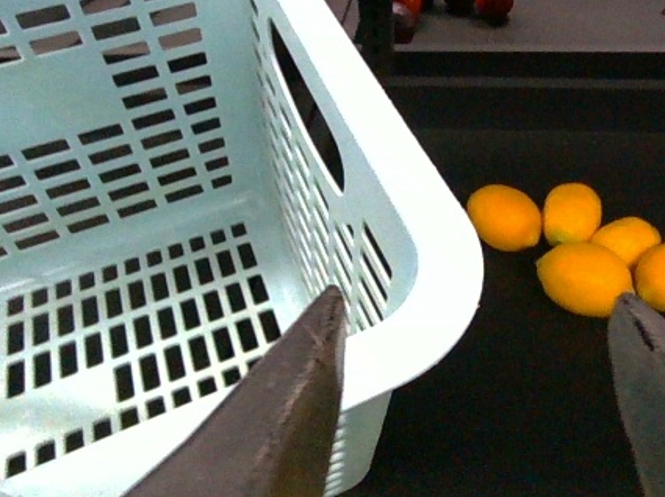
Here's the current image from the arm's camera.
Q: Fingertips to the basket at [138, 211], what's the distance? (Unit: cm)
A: 35.7 cm
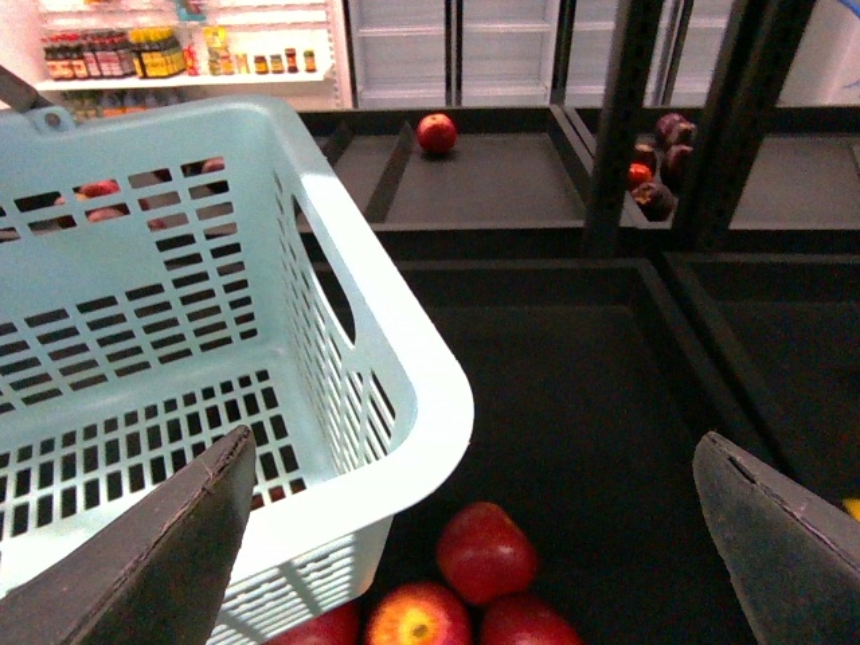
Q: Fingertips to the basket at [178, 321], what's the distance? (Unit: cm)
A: 34.7 cm
